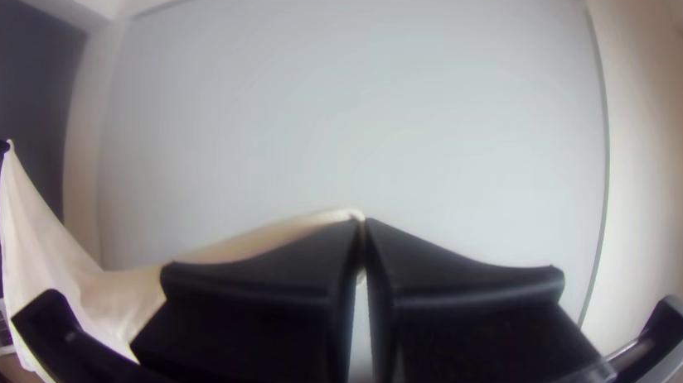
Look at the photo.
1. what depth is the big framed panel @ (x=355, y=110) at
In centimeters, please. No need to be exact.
67 centimeters
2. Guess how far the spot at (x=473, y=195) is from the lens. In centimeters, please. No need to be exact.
63 centimeters
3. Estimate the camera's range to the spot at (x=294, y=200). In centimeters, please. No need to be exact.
71 centimeters
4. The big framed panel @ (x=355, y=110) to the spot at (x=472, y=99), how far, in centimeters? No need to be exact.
29 centimeters
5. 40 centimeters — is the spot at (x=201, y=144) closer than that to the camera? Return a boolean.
False
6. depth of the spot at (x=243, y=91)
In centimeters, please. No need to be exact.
72 centimeters
